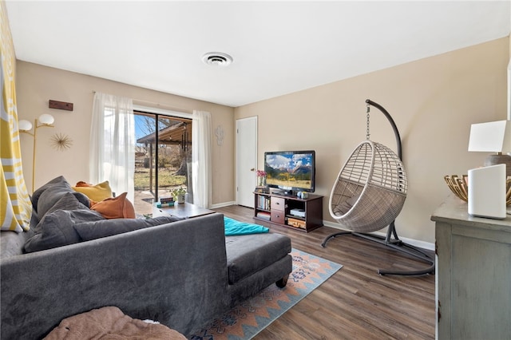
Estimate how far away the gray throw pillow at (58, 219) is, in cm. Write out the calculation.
Edges: (24, 252), (77, 199)
Real size ≈ 33.8 cm
Size in pixels = √((77 - 24)² + (252 - 199)²) = 75 px
Focal length ≈ 220 px
Distance from the camera = focal length · real size / size in pixels = 220 · 33.8 / 75 = 99.1 cm
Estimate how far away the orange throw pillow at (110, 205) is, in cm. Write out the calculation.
Edges: (90, 207), (134, 207)
Real size ≈ 28.9 cm
Size in pixels = 134 - 90 = 44 px
Distance from the camera = focal length · real size / size in pixels = 220 · 28.9 / 44 = 144.5 cm
